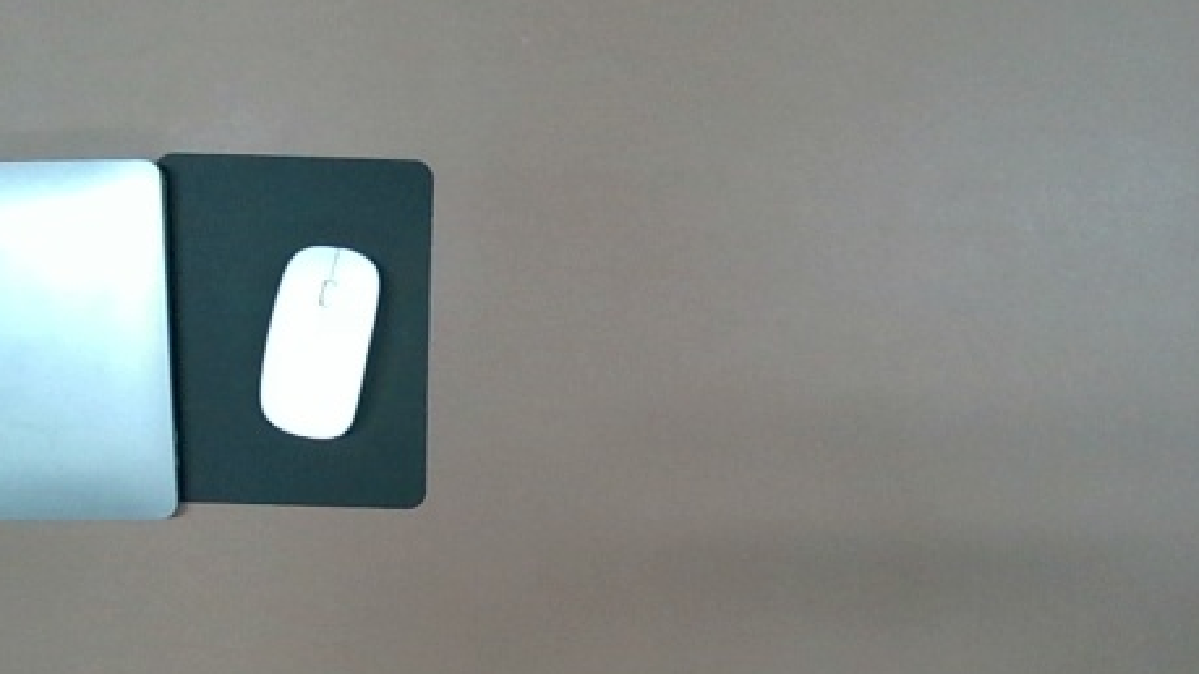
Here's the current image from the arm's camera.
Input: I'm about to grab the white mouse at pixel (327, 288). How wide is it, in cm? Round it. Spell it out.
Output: six centimetres
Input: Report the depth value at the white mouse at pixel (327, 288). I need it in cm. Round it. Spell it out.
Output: fifty-nine centimetres
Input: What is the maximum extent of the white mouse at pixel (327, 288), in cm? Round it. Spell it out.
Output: eleven centimetres
